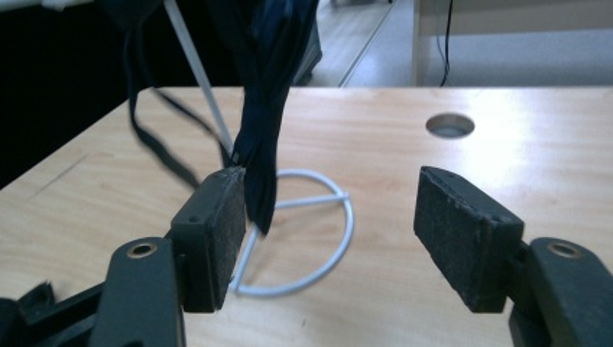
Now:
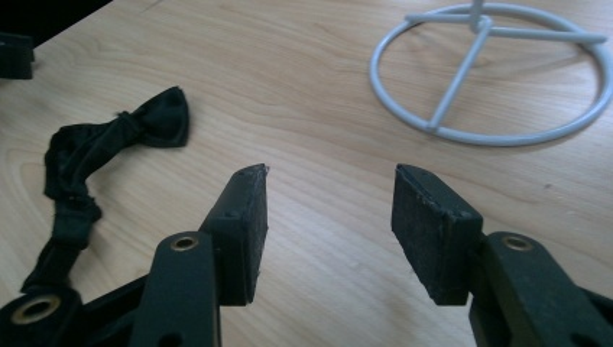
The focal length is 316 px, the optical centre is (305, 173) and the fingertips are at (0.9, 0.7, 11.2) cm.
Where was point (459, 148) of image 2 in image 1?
[255, 302]
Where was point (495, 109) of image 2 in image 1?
[282, 262]
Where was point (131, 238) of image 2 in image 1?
out of view
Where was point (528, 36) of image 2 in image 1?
[302, 204]
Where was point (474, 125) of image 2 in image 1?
[267, 278]
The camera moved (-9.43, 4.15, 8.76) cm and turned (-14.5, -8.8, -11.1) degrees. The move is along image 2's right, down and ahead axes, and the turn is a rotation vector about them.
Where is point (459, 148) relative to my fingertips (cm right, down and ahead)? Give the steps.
Same point in image 1: (255, 302)
Lens distortion: small
Without the rotation = (255, 302) rotated by (14.5, 8.8, 11.1) degrees = (291, 208)
Shift in x = 291 - 459 = -168 px
Pixels from centre = 291 - 305 = -14 px
Depth = (focal length × move right - pixels from centre × move ahead) / shift = (316 × (-9.43) - (-14) × 8.76) / (-168) = (-2979.88 - (-122.64)) / (-168) = -2857.24 / (-168) = 17.0 cm
Right of the camera = (x - centre x) × depth / focal length = (459 - 305) × 17.0 / 316 = 8.3 cm
Down from the camera = (y - centre y) × depth / focal length = (148 - 173) × 17.0 / 316 = -1.3 cm
From the fingertips = (right, down, depth) - fingertips = (8.3, -1.3, 17.0) - (0.9, 0.7, 11.2) = (7.4, -2.0, 5.8) cm
Is that point where the fingertips would close? no
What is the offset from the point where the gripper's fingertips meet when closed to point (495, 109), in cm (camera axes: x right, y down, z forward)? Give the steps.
Same point in image 1: (282, 262)
Lens distortion: small
Without the rotation = (282, 262) rotated by (14.5, 8.8, 11.1) degrees = (322, 179)
Shift in x = 322 - 495 = -173 px
Pixels from centre = 322 - 305 = 17 px
Depth = (focal length × move right - pixels from centre × move ahead) / shift = (316 × (-9.43) - 17 × 8.76) / (-173) = (-2979.88 - 148.92) / (-173) = -3128.8 / (-173) = 18.1 cm
Right of the camera = (x - centre x) × depth / focal length = (495 - 305) × 18.1 / 316 = 10.9 cm
Down from the camera = (y - centre y) × depth / focal length = (109 - 173) × 18.1 / 316 = -3.7 cm
From the fingertips = (right, down, depth) - fingertips = (10.9, -3.7, 18.1) - (0.9, 0.7, 11.2) = (10.0, -4.4, 6.9) cm
Is that point where the fingertips would close? no
